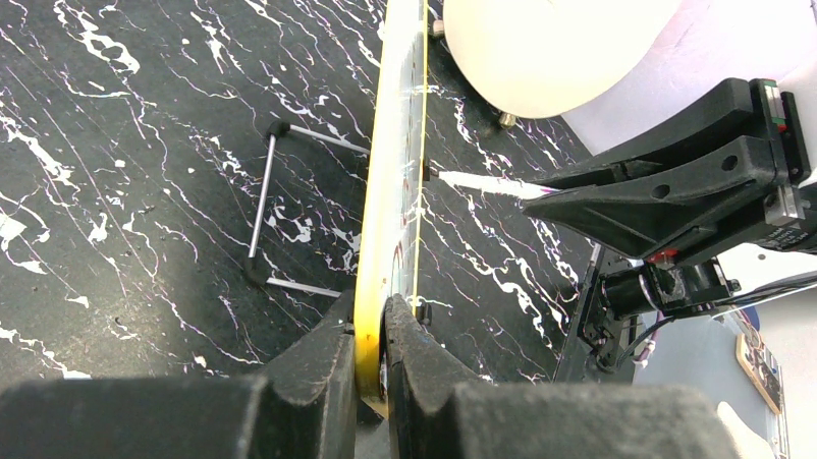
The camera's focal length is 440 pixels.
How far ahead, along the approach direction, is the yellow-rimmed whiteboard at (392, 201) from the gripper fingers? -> I'd say 9 millimetres.
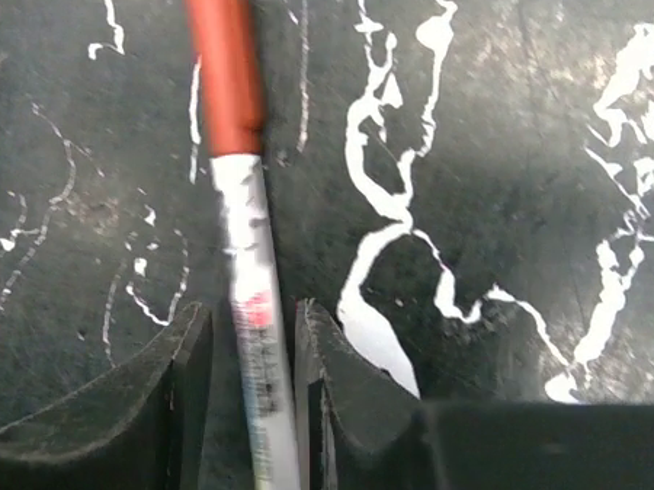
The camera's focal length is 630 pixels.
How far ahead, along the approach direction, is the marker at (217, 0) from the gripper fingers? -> I'd say 49 millimetres.
